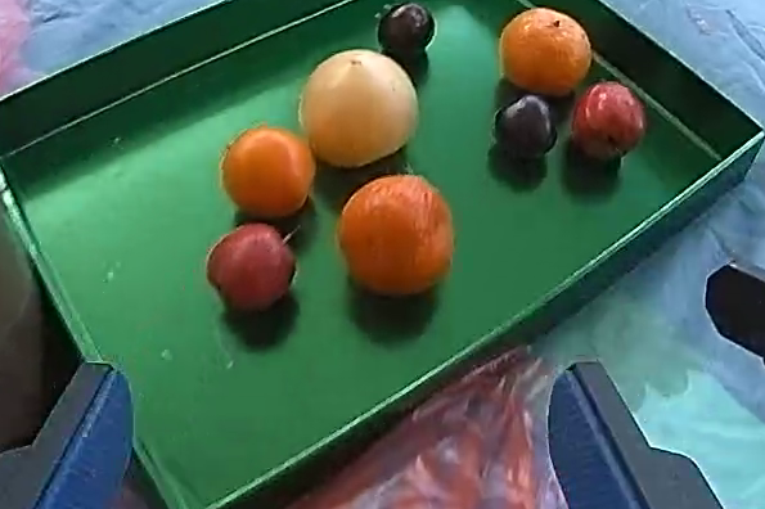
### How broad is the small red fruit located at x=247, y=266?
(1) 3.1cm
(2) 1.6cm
(1) 3.1cm

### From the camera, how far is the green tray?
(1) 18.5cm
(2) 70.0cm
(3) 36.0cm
(3) 36.0cm

